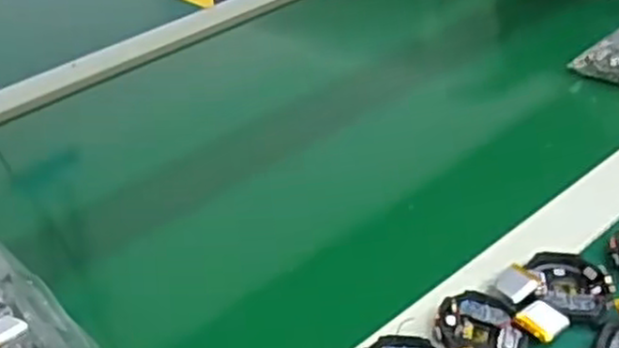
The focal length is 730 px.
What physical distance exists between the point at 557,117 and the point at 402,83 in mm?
210

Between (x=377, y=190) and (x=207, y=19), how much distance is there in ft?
1.198

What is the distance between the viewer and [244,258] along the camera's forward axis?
0.993 m

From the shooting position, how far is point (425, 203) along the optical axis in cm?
105.5

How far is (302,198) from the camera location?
1.039 metres

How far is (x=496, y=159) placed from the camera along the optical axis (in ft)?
3.447

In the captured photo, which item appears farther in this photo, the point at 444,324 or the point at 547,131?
the point at 547,131

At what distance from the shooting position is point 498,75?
105.9 cm

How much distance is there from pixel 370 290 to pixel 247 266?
0.176 meters

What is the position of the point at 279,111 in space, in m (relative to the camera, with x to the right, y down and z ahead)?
(-0.045, -0.090, 1.051)

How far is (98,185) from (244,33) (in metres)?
0.318

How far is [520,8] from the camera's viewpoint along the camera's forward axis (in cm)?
104.4

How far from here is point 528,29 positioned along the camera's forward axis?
104.3 cm

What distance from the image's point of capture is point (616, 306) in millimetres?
431

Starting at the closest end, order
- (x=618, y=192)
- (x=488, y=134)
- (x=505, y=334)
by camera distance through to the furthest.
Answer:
(x=505, y=334)
(x=618, y=192)
(x=488, y=134)

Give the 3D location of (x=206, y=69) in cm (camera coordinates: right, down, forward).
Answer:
(-14.5, -14.6, 102.2)

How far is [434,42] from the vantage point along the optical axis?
1079 mm

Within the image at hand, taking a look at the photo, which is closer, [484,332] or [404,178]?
[484,332]

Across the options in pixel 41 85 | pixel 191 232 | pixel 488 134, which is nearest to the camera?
pixel 41 85

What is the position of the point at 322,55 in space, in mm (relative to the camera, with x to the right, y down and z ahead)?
(16, -171, 1074)

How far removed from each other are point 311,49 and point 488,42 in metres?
0.243

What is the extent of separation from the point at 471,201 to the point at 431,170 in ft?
0.229

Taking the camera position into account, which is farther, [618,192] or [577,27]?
[577,27]
